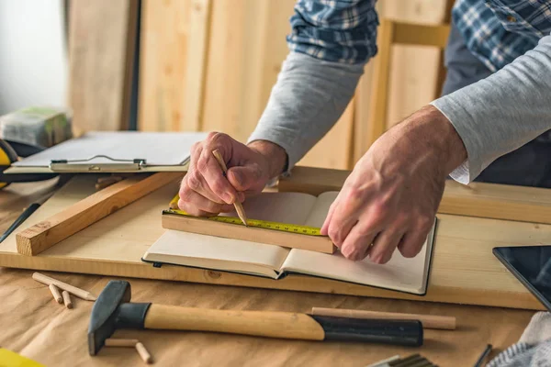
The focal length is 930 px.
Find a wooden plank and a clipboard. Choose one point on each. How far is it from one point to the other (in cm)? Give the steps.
Wooden plank: pixel (247, 234), depth: about 95.9 cm
Clipboard: pixel (114, 153), depth: about 119.4 cm
Difference in the image plane: about 19.9 cm
Depth difference = 119.4 - 95.9 = 23.5 cm
Total distance = sqrt(difference in the image plane^2 + depth difference^2) = sqrt(19.9^2 + 23.5^2) = 30.8 cm
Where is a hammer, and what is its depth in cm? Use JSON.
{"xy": [237, 322], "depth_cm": 83.7}
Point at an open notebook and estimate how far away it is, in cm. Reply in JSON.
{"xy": [286, 256], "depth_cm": 93.5}
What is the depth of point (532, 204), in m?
1.085
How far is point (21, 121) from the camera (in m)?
1.283
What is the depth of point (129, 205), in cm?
109.8
